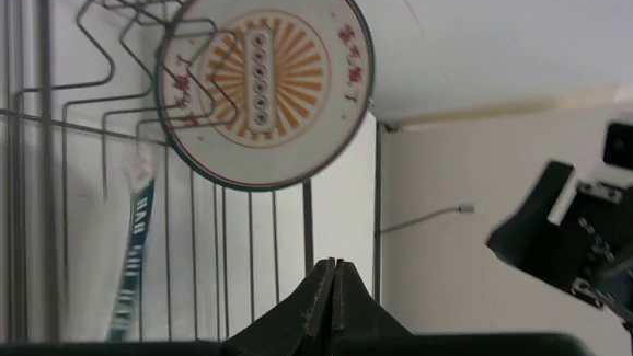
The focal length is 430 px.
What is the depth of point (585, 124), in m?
0.98
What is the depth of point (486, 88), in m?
0.94
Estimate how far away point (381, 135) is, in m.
1.19
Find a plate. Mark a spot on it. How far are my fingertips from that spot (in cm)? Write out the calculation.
Where the fingertips would meet: at (333, 267), depth ≈ 14.9 cm
Plate: at (265, 71), depth ≈ 37.6 cm
Forward = object depth - fingertip depth = 37.6 - 14.9 = 22.7 cm
Right of the fingertips ≈ -7.0 cm
Down from the fingertips ≈ -14.3 cm
Distance = √(forward² + right² + down²) = √(22.7² + (-7.0)² + (-14.3)²) = 27.7 cm
